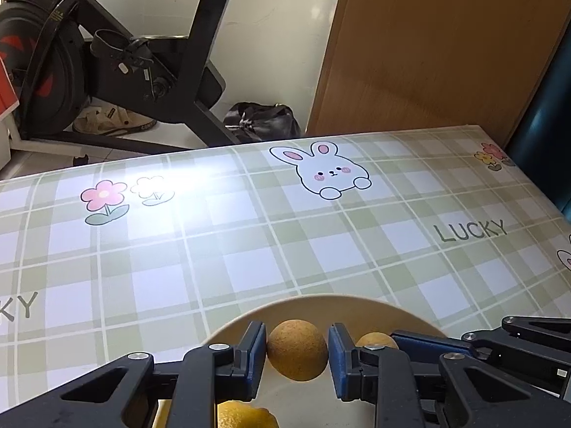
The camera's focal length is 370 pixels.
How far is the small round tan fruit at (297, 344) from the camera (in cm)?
15.5
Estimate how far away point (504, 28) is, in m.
0.367
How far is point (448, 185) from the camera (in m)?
0.356
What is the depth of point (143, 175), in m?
0.297
